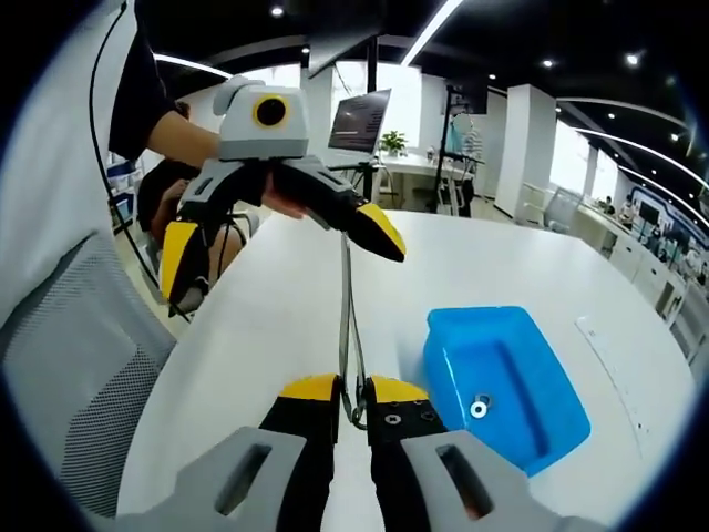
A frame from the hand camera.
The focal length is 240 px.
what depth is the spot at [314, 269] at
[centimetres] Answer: Looks like 34.9 centimetres.
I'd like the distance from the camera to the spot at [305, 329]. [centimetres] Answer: Looks like 24.7 centimetres.
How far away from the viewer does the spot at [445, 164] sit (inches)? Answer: Depth: 74.7 inches.
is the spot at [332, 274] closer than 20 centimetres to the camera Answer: Nope
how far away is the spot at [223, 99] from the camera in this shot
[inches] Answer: Looks like 5.1 inches.
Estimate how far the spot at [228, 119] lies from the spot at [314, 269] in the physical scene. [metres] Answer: Approximately 0.249 metres.
